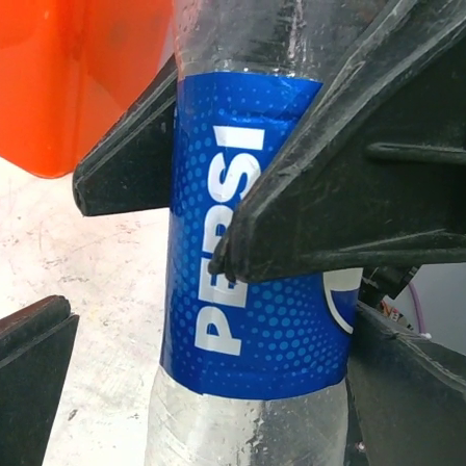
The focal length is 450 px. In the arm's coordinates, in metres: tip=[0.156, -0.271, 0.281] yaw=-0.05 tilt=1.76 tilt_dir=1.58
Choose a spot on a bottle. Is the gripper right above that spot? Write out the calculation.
Bottle: pixel (248, 411)
Going straight down, the gripper lands at: (203, 306)
Error right in the picture ≈ 0.011 m
Error up in the picture ≈ -0.041 m
Picture right, in the arm's axes = (cos(yaw), sin(yaw)) = (cos(-0.05), sin(-0.05)) = (0.999, -0.050)
Picture up, in the arm's axes = (-sin(yaw), cos(yaw)) = (0.050, 0.999)
Move = error right × picture right + error up × picture up = 0.011 × (0.999, -0.050) + (-0.041) × (0.050, 0.999) = (0.009, -0.042) m
Goal = tip + move = (0.156, -0.271) + (0.009, -0.042) = (0.165, -0.313) m
Distance to move = √(0.009² + (-0.042)²) = 0.043 m
Lined up (within 0.02 m)? 0.043 ≥ 0.02, so no
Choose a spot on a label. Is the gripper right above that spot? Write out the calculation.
Label: pixel (256, 337)
Going straight down, the gripper lands at: (203, 306)
Error right in the picture ≈ 0.007 m
Error up in the picture ≈ -0.035 m
Picture right, in the arm's axes = (cos(yaw), sin(yaw)) = (cos(-0.05), sin(-0.05)) = (0.999, -0.050)
Picture up, in the arm's axes = (-sin(yaw), cos(yaw)) = (0.050, 0.999)
Move = error right × picture right + error up × picture up = 0.007 × (0.999, -0.050) + (-0.035) × (0.050, 0.999) = (0.005, -0.035) m
Goal = tip + move = (0.156, -0.271) + (0.005, -0.035) = (0.161, -0.306) m
Distance to move = √(0.005² + (-0.035)²) = 0.035 m
Lined up (within 0.02 m)? 0.035 ≥ 0.02, so no
